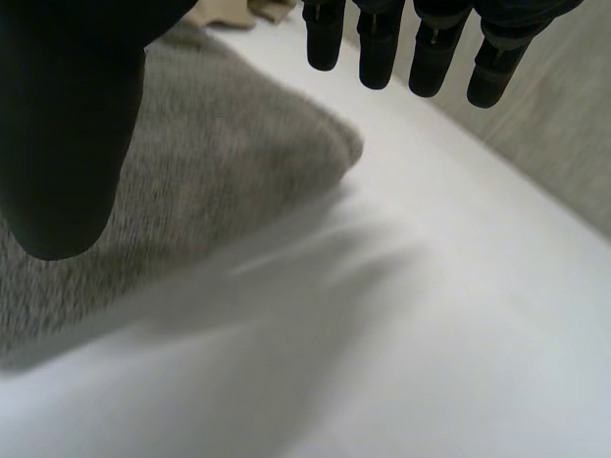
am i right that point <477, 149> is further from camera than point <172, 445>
yes
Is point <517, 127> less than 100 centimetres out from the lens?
yes
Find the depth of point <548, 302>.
roughly 30.0 centimetres
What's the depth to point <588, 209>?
roughly 52.7 centimetres
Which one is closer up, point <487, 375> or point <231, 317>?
point <231, 317>
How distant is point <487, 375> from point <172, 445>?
roughly 16.5 centimetres
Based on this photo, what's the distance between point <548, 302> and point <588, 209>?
roughly 31.5 centimetres
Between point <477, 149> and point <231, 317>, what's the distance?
roughly 50.6 centimetres
